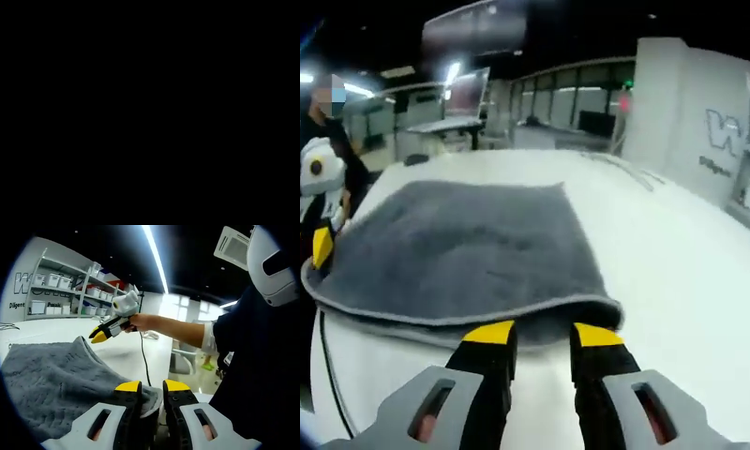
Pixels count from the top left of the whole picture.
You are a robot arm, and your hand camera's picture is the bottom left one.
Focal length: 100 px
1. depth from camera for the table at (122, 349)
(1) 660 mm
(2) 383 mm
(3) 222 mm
2
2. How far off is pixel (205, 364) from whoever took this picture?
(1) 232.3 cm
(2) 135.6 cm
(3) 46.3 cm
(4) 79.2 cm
1
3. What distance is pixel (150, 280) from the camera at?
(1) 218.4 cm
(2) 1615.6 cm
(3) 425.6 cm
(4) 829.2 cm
3
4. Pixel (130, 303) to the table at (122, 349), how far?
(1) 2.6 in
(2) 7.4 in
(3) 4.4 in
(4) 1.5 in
2
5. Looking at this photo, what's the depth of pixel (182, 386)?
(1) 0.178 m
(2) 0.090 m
2
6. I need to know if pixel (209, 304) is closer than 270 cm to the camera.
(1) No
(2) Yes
1
